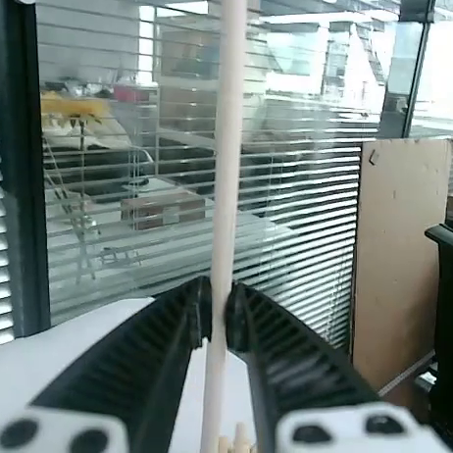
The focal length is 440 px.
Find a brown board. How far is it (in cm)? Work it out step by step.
Position in the image: (405, 173)
Edges: (390, 380), (407, 140)
Apparent span = sqrt((407 - 390)^2 + (380 - 140)^2) = 241 px
Physical span: about 66.7 cm
Depth = focal length * physical span / apparent span = 440 * 66.7 / 241 = 121.8 cm
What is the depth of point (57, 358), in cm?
57.0
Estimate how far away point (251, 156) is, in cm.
86.7
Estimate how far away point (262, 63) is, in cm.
81.6
